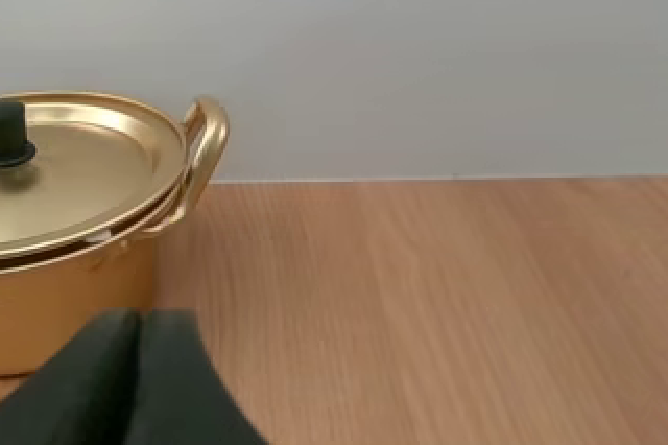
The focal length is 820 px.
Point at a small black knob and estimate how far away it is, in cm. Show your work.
Position in the image: (3, 130)
Edge pixels: (2, 101), (5, 165)
Span in the image = √((5 − 2)² + (165 − 101)²) = 64 px
Actual span ≈ 2.9 cm
Depth = focal length × actual span / span in the image = 820 × 2.9 / 64 = 37.2 cm
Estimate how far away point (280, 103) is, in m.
0.484
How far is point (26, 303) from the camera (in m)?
0.320
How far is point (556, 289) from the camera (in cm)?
39.8
